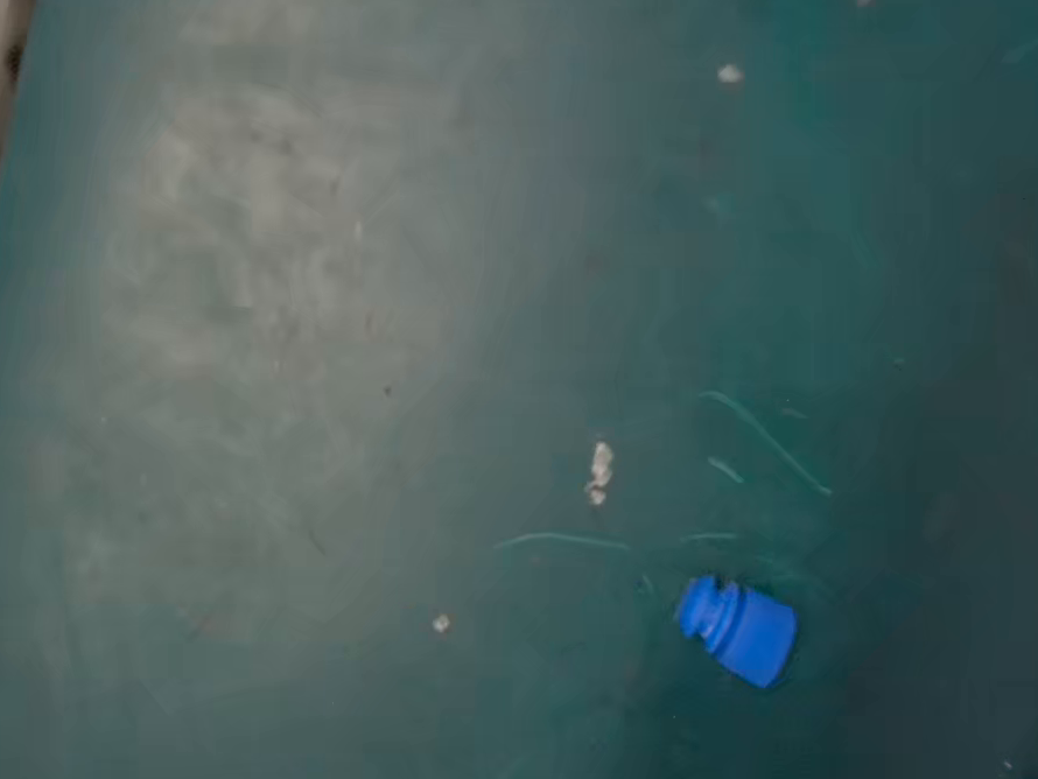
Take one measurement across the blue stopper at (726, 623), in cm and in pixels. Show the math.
Real size ≈ 2.4 cm
Edge pixels: (681, 600), (788, 654)
Size in the image = √((788 − 681)² + (654 − 600)²) = 120 px
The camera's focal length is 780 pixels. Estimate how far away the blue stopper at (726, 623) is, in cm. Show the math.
Distance = focal length × real size ÷ size in the image = 780 × 2.4 ÷ 120 = 15.6 cm
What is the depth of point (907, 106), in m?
0.16
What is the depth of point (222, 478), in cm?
15.4
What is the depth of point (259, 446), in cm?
15.4
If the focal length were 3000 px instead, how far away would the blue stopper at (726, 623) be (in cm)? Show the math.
Distance = focal length × real size ÷ size in the image = 3000 × 2.4 ÷ 120 = 60.0 cm
